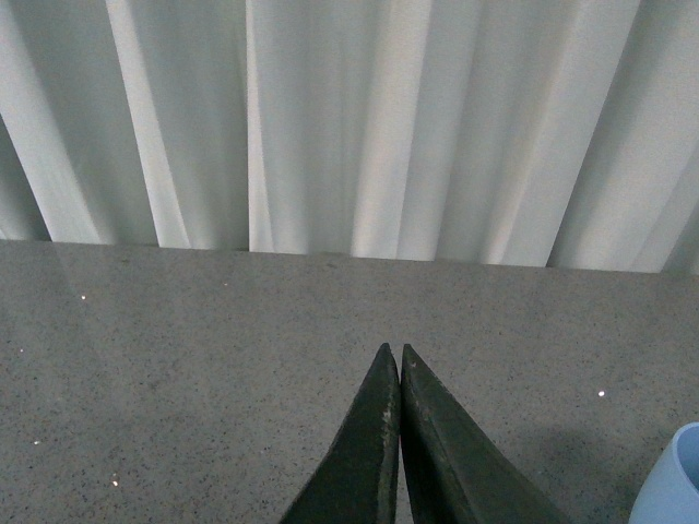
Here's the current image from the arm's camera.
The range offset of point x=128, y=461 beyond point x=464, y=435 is 11 inches.
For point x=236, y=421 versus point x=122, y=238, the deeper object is point x=122, y=238.
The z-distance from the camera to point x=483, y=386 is 17 inches.
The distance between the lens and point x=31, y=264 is 23 inches.
